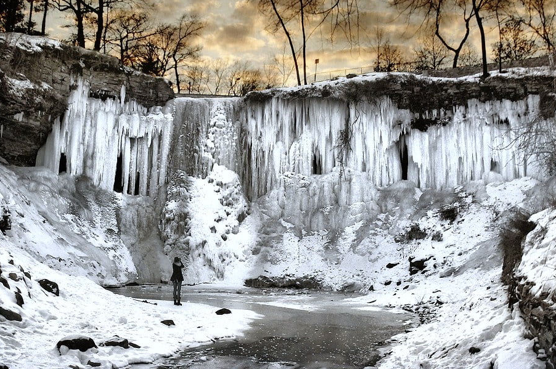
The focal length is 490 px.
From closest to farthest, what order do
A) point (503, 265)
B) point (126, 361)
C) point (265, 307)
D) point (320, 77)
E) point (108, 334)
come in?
point (126, 361), point (108, 334), point (503, 265), point (265, 307), point (320, 77)

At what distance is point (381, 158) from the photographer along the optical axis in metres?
25.8

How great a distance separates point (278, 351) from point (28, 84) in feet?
62.6

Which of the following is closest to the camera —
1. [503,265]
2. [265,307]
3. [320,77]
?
[503,265]

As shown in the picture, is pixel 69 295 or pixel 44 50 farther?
pixel 44 50

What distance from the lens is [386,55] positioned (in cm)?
3885

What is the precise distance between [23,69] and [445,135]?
20.4m

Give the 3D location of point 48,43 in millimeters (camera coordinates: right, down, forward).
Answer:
(-10722, -6600, 23053)

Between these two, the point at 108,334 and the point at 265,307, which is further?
the point at 265,307

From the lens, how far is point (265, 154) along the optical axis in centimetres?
2663

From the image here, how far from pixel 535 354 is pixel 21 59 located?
23.1 metres

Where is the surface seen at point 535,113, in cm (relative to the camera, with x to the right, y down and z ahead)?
(1258, -346, 2356)

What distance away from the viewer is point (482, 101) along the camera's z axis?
24833 millimetres

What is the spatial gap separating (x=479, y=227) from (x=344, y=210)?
682 cm

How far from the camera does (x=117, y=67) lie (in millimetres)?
25470

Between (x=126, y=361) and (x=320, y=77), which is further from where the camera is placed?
(x=320, y=77)

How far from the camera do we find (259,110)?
27099 mm

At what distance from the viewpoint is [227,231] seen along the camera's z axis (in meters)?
25.1

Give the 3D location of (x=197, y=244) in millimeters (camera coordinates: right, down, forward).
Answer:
(-3895, 2897, 23906)

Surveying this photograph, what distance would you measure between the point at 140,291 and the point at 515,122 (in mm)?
19153

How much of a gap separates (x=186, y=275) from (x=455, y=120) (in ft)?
51.0

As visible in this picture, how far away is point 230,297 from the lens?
17615 mm

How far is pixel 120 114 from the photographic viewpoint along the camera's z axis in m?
25.6
